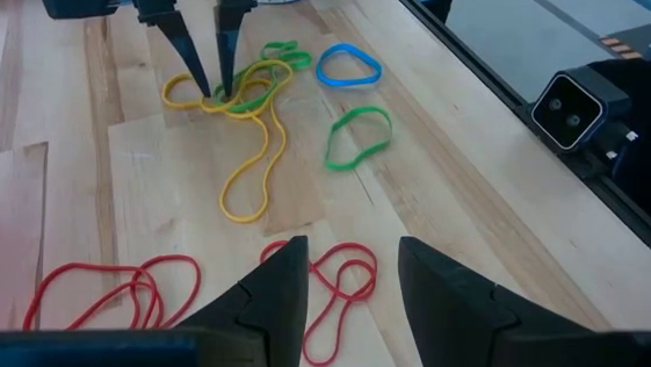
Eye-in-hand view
How far do you reckon the point at 339,308 is from the point at 571,243?
A. 52.3cm
B. 15.9cm
C. 28.8cm
D. 94.9cm
Answer: B.
What is the distance between the camera and the point at 98,153?
A. 13.2cm
B. 59.7cm
C. 28.1cm
Answer: C.
Checking: how far is the point at 266,178 from my camera right now?
A. 26.9cm
B. 12.7cm
C. 120.7cm
D. 57.0cm
Answer: A.
depth of the point at 88,239
A. 12.9cm
B. 23.7cm
Answer: B.
I want the one farther from the camera, the point at 441,78 or the point at 339,308.
A. the point at 339,308
B. the point at 441,78
Answer: B.
Along the viewing direction, how far away is the point at 510,54?
A. 178.2cm
B. 80.3cm
C. 119.7cm
D. 53.9cm
Answer: A.
